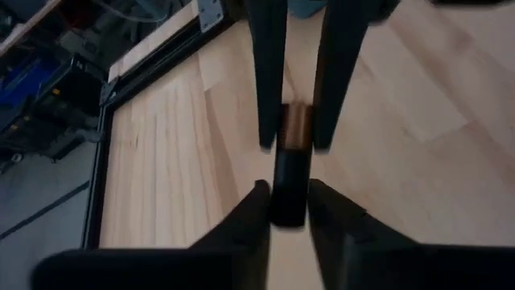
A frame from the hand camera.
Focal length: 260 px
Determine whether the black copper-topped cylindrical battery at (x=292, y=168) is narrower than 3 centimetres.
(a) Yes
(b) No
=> a
